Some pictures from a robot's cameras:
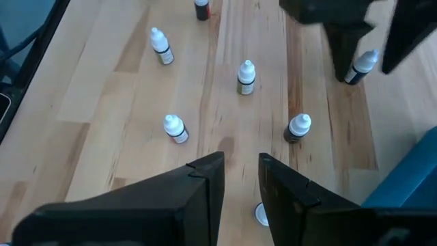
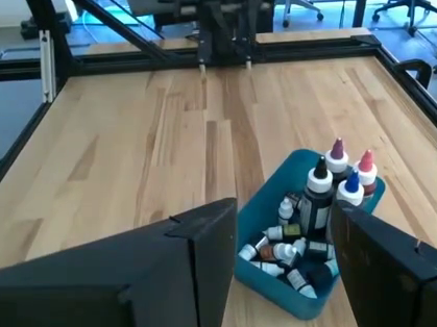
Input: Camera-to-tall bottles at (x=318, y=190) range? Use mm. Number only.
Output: 363
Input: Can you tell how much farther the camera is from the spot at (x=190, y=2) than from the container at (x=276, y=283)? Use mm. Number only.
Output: 242
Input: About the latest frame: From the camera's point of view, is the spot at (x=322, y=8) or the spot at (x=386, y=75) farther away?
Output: spot at (x=322, y=8)
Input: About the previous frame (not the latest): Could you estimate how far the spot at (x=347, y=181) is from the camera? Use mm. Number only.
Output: 214
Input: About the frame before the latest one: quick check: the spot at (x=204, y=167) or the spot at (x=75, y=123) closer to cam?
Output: spot at (x=204, y=167)
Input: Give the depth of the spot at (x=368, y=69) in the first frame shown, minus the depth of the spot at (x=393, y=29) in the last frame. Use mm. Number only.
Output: -2675
